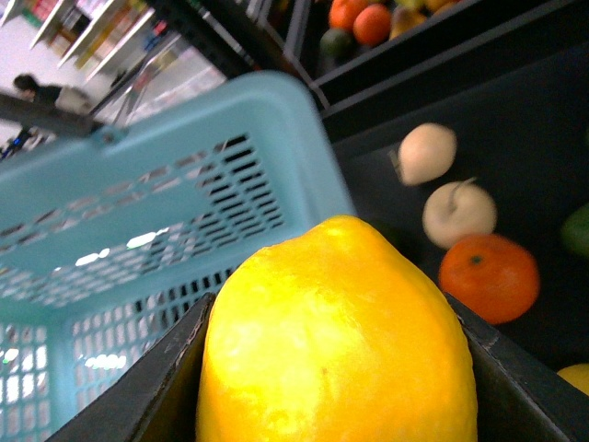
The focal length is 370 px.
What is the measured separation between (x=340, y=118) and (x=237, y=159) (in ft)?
1.670

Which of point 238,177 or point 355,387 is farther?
point 238,177

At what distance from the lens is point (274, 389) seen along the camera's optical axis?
0.209 ft

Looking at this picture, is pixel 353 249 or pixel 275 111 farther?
pixel 275 111

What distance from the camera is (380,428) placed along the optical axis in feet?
0.197

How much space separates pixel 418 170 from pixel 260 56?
0.368 m

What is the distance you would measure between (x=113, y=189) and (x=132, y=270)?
13.9cm

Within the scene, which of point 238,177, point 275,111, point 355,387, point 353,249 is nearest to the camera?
point 355,387

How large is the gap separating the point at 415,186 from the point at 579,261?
0.246m

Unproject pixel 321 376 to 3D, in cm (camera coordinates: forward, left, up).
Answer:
(6.3, -0.5, -2.6)

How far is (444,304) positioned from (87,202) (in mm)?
261

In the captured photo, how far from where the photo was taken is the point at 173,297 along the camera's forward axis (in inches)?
15.39

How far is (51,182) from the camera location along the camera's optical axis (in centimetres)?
23.8

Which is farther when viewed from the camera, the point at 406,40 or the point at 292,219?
the point at 406,40

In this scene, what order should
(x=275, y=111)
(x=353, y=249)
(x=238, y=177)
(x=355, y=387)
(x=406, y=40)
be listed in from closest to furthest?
(x=355, y=387) < (x=353, y=249) < (x=275, y=111) < (x=238, y=177) < (x=406, y=40)

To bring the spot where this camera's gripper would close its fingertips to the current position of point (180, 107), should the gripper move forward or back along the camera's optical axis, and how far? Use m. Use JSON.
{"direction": "forward", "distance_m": 0.131}

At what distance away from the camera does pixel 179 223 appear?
32.0cm

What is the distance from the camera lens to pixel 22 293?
13.73 inches

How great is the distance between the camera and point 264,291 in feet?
0.245

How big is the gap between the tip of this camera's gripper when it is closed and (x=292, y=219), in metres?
0.247

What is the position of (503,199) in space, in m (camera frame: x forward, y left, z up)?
(0.486, -0.280, 0.035)

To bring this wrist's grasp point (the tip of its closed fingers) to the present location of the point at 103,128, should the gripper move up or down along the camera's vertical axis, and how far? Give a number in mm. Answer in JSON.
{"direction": "up", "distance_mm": 81}

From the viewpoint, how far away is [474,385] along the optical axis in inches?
2.94

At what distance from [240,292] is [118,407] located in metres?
0.030

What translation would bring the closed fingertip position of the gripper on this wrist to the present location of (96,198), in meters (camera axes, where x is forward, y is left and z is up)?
(0.161, 0.151, 0.042)

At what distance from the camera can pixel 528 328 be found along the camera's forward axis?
0.397m

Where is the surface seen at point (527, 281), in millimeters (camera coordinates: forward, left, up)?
(366, -235, -56)
